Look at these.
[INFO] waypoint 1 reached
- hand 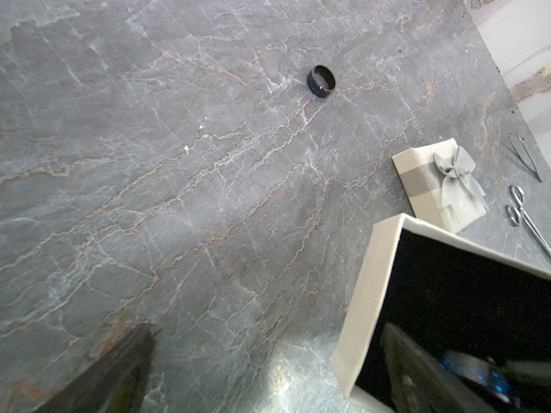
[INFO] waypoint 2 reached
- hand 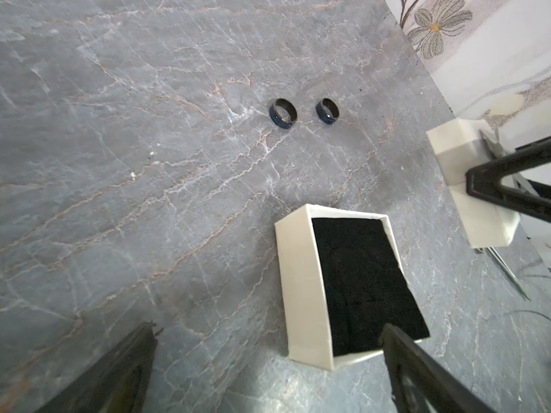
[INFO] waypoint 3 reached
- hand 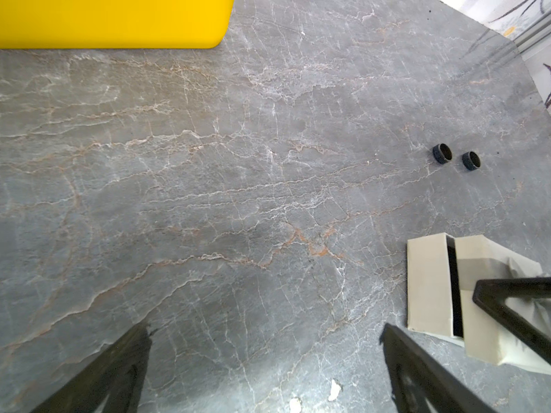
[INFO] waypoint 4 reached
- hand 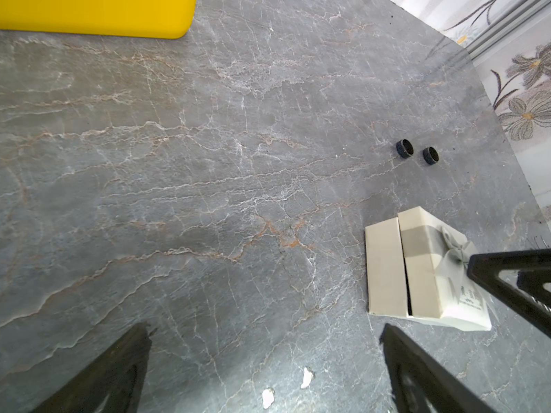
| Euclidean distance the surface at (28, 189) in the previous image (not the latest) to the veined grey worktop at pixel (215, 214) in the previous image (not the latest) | 9.7 centimeters |
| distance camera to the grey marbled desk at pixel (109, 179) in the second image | 10.7 centimeters |
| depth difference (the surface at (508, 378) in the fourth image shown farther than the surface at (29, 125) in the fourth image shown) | 14.5 centimeters |
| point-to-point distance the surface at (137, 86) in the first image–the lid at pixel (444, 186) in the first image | 22.2 centimeters |
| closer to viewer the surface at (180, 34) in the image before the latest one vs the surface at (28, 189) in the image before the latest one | the surface at (28, 189) in the image before the latest one |
